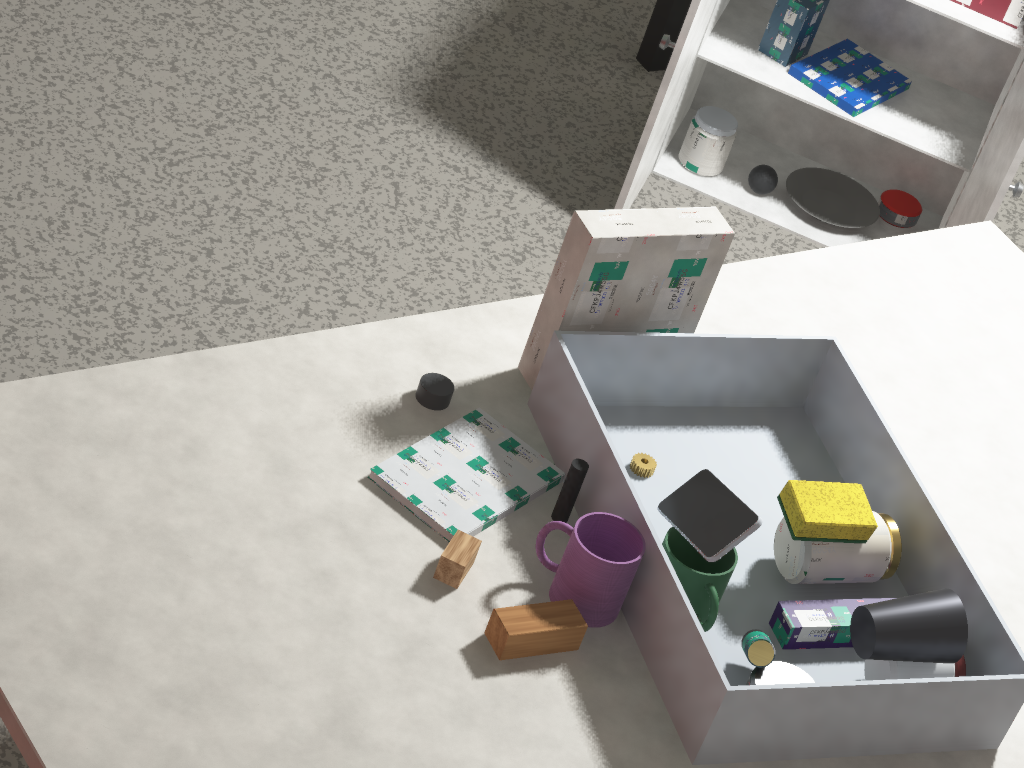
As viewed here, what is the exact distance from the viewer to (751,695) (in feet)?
9.401

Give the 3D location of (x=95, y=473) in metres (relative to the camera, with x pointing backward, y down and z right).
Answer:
(-3.012, 0.102, -0.473)

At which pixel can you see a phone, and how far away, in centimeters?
[709,515], 304.3 centimeters

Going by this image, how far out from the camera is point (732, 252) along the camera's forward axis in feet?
16.037

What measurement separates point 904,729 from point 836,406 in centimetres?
54.8

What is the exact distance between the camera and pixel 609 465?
311.6cm

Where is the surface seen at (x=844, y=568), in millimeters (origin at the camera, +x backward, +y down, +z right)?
(-3171, 221, 397)

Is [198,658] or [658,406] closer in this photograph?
[198,658]

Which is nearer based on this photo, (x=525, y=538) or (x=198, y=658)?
(x=198, y=658)

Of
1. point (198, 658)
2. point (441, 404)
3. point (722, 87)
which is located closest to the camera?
point (198, 658)

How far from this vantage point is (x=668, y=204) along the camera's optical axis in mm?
4953

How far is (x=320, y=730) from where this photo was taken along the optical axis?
2.802 m

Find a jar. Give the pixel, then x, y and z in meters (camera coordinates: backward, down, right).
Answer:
(839,556), at (-3.161, 0.206, 0.390)

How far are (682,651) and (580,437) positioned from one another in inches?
14.00

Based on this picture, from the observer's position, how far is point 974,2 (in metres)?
4.696

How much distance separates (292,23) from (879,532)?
88.49 inches

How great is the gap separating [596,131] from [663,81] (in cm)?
49.3

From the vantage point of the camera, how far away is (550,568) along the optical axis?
3.067 metres

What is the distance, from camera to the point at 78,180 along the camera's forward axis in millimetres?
4496
